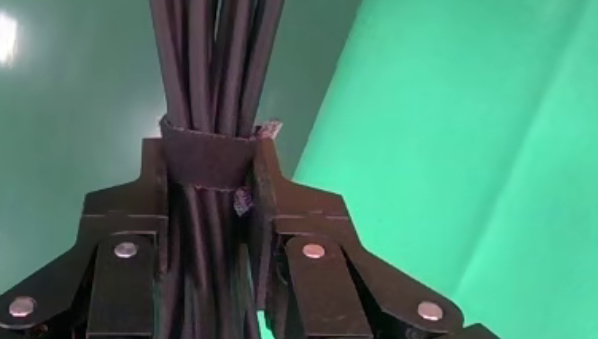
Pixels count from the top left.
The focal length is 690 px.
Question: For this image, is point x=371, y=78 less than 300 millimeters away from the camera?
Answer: no

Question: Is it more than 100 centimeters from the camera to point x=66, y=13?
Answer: no

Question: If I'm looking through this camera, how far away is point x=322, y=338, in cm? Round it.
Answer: 10 centimeters

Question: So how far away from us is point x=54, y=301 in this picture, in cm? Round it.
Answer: 11 centimeters

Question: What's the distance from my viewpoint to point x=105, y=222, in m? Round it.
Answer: 0.13 meters

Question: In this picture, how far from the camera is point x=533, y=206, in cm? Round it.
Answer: 38 centimeters

